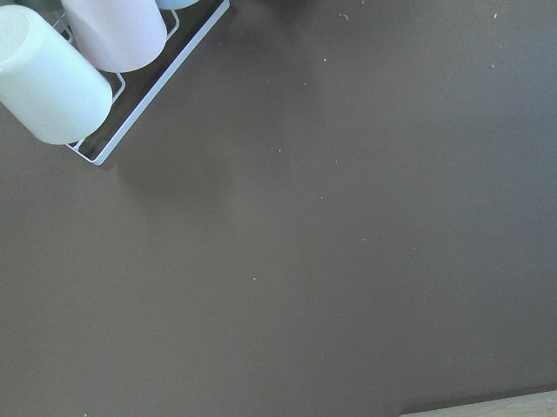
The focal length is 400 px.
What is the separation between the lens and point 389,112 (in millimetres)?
431

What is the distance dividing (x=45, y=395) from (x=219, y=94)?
34.9 centimetres

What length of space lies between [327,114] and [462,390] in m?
0.308

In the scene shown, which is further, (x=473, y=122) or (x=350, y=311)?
(x=473, y=122)

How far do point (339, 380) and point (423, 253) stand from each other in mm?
151

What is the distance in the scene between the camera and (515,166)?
1.390 ft

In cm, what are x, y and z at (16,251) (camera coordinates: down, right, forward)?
(4.1, -26.7, 41.0)

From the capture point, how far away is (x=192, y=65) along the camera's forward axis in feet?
1.432

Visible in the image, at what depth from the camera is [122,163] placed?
0.422 metres

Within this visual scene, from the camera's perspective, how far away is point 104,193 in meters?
0.418

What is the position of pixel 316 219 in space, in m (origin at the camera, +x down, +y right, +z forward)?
(0.009, 0.038, 0.416)

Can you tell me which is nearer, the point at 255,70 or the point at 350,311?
the point at 350,311

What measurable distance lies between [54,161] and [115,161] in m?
0.064

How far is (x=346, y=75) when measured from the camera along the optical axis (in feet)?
1.431

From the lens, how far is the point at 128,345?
39.8 centimetres

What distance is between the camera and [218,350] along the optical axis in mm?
398

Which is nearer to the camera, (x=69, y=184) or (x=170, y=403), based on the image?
(x=170, y=403)

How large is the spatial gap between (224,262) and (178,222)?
62mm

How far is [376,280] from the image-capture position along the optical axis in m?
0.408

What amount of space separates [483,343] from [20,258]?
18.56 inches

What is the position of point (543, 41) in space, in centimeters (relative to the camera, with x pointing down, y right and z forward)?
(-18.7, 29.1, 44.2)
